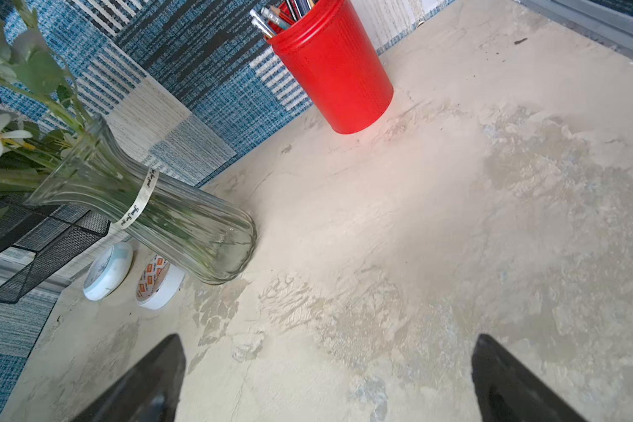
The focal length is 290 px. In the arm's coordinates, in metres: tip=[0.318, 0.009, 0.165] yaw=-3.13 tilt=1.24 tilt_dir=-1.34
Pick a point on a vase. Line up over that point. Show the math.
Vase: at (200, 231)
Spot straight below the gripper: (457, 409)
Offset right in the picture ≈ -0.227 m
Offset up in the picture ≈ 0.159 m
Picture right, in the arm's axes = (cos(yaw), sin(yaw)) = (cos(-3.13), sin(-3.13)) = (-1.000, -0.012)
Picture up, in the arm's axes = (-sin(yaw), cos(yaw)) = (0.012, -1.000)
Move = offset right · picture right + offset up · picture up = -0.227 · (-1.000, -0.012) + 0.159 · (0.012, -1.000) = (0.229, -0.156) m
Goal = tip + move = (0.318, 0.009) + (0.229, -0.156) = (0.547, -0.147) m
Distance to move = √(0.229² + (-0.156)²) = 0.277 m
Lined up to begin with (within 0.02 m)? 0.277 ≥ 0.02, so no
